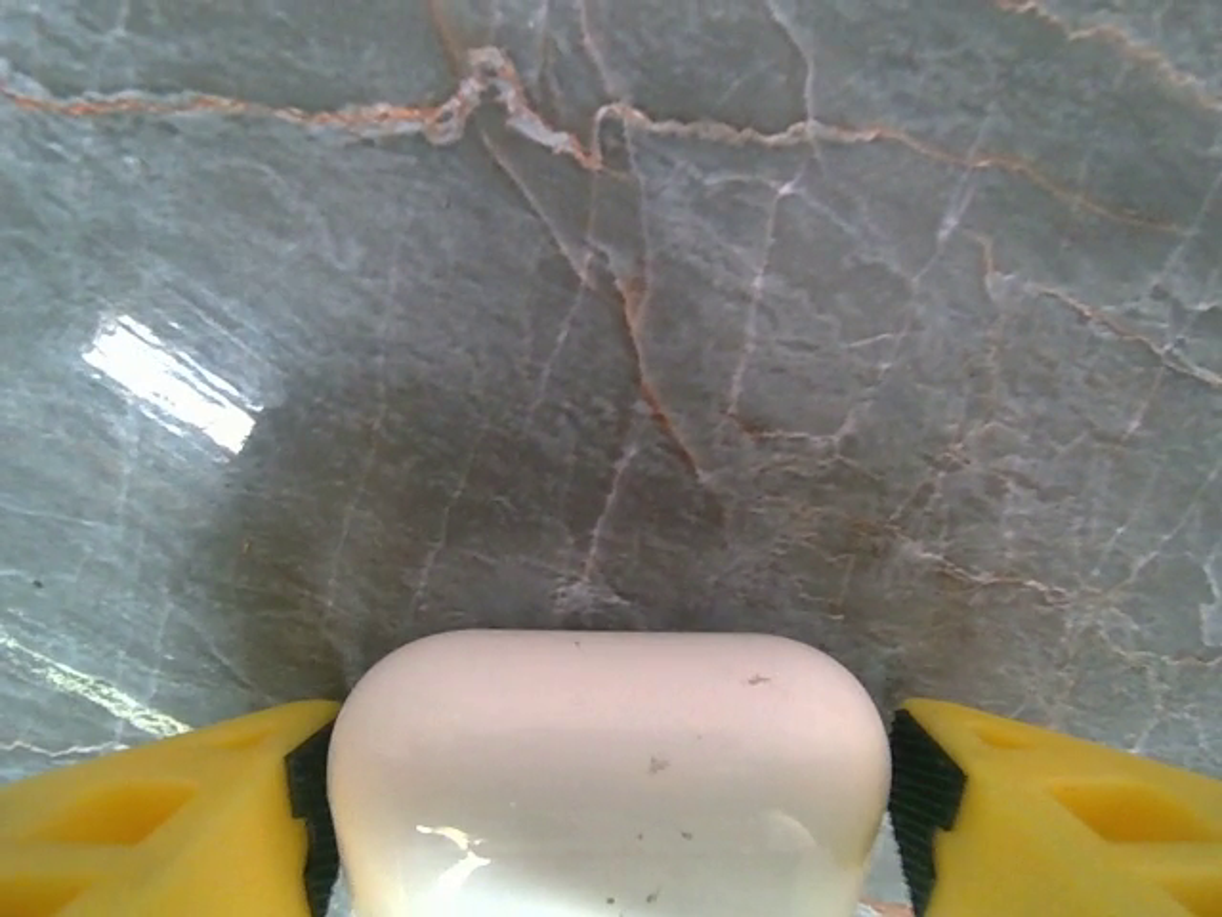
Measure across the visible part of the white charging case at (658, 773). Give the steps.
Actual size ~ 5.9 cm
Edge pixels: (329, 773), (888, 773)
Size in pixels = 888 - 329 = 559 px
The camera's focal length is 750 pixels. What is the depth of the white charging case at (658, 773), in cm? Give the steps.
Depth = focal length * actual size / size in pixels = 750 * 5.9 / 559 = 7.9 cm
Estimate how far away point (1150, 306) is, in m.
0.08
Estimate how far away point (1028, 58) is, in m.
0.07
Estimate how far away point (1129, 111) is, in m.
0.07
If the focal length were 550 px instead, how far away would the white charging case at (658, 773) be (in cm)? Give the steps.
Depth = focal length * actual size / size in pixels = 550 * 5.9 / 559 = 5.8 cm
